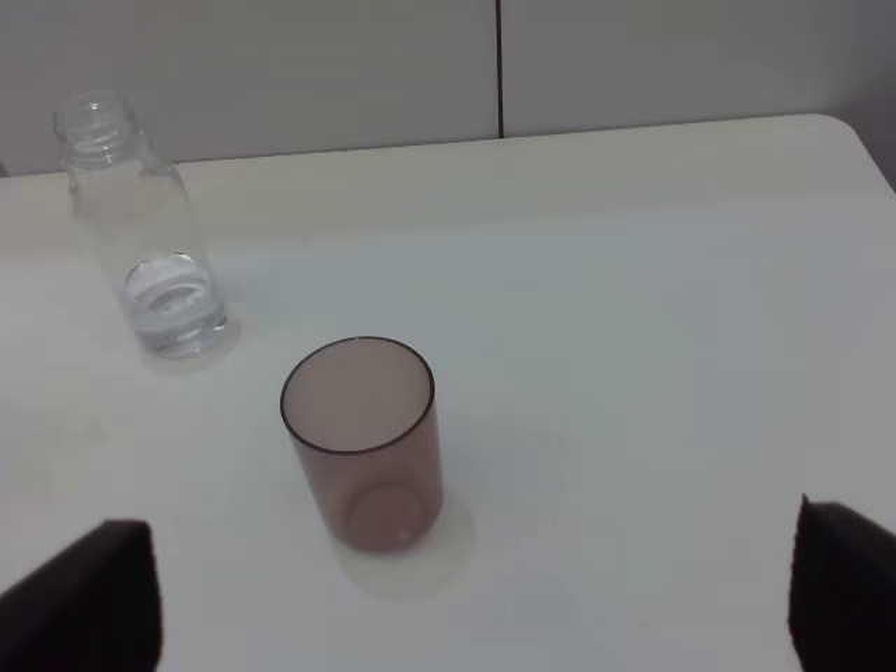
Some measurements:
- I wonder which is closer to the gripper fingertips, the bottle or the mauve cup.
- the mauve cup
